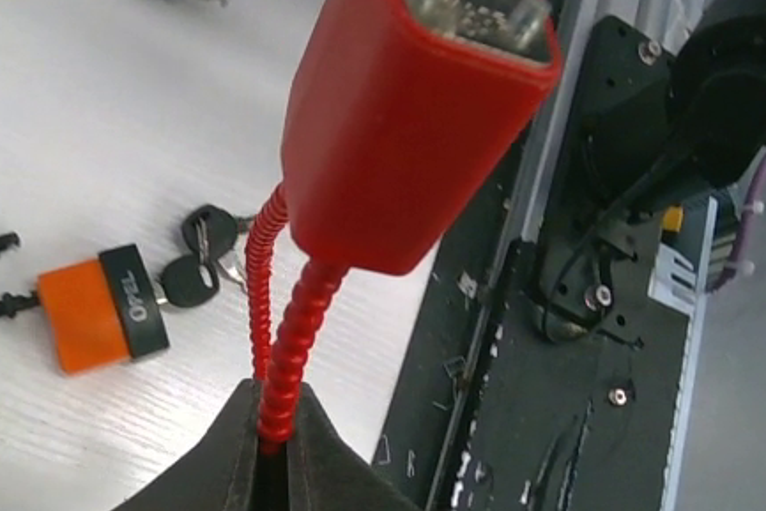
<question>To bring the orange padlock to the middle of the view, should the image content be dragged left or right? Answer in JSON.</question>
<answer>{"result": "right"}</answer>
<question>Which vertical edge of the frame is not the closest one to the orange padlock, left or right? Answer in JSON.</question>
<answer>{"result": "right"}</answer>
